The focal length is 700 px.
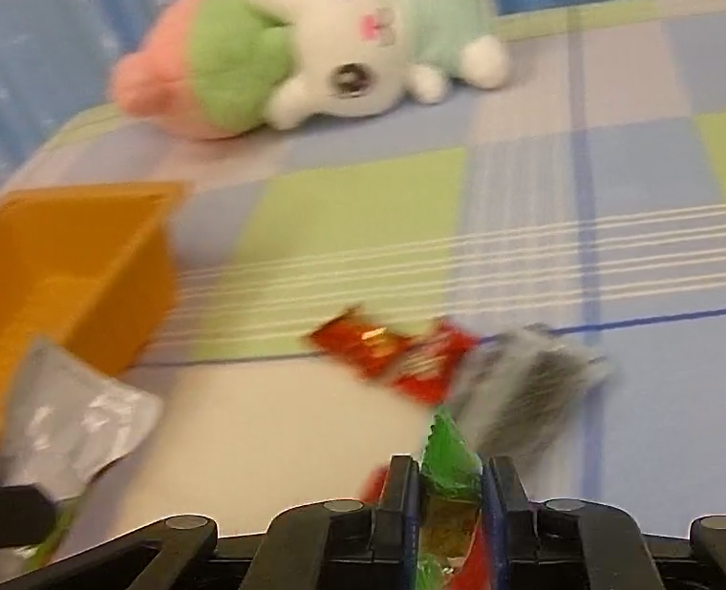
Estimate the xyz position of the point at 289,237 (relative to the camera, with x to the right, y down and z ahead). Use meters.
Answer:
(-0.046, -0.036, 0.446)

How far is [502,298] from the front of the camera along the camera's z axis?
1.110 feet

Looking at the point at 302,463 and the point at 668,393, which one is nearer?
the point at 668,393

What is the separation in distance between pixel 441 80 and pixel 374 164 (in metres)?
0.094

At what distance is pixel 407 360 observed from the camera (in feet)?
1.059

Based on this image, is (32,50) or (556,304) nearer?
(556,304)

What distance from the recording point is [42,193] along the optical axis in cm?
47.7

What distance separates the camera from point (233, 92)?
52.3 cm

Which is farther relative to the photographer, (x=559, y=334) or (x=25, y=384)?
(x=559, y=334)

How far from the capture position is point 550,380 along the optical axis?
271 mm

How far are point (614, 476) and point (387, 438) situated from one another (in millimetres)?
100

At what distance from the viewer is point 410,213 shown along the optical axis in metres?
0.418

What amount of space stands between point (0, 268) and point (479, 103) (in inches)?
14.70

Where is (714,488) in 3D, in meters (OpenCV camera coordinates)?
(0.124, 0.070, 0.227)

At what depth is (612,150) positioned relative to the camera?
1.307 feet

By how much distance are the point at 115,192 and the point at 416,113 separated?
22.4cm

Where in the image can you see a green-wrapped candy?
(450, 483)

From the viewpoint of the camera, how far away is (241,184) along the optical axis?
52.1 centimetres
